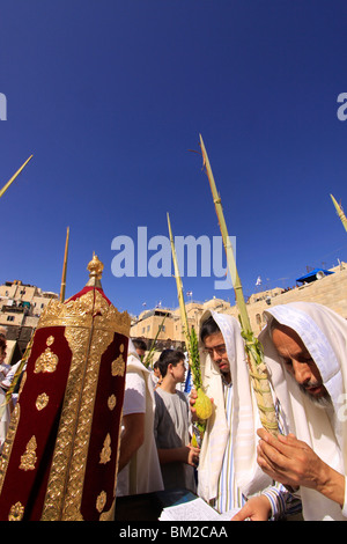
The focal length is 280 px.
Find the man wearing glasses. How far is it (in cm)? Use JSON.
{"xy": [230, 420], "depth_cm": 124.2}
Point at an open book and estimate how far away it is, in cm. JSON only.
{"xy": [194, 512], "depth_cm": 93.3}
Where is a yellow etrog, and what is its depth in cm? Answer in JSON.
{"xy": [202, 405], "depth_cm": 121.6}
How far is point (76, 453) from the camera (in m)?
0.912
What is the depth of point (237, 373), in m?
1.173
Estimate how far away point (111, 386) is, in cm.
103.0
